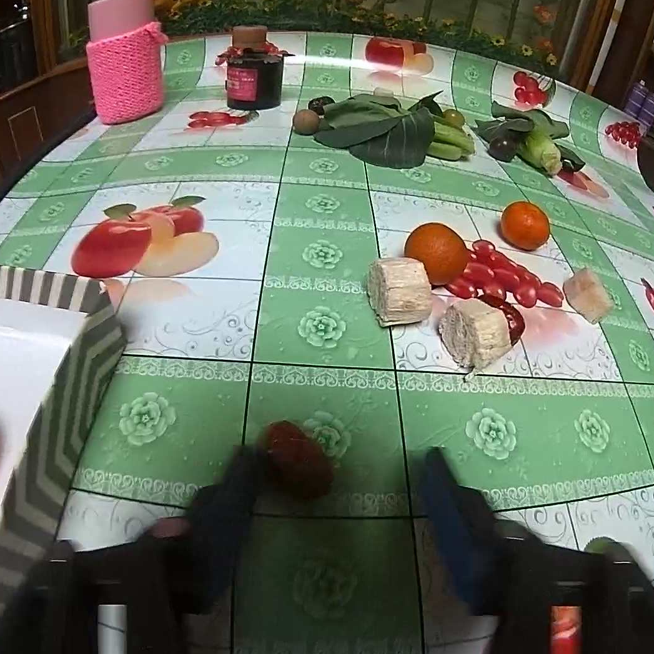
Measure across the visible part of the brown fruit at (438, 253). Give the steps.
Physical size: about 3.1 cm
Opposite edges: (415, 228), (459, 276)
Size in pixels = sqrt((459 - 415)^2 + (276 - 228)^2) = 65 px
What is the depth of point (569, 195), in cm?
29.7
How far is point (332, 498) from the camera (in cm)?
12.4
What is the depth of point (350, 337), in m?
0.164
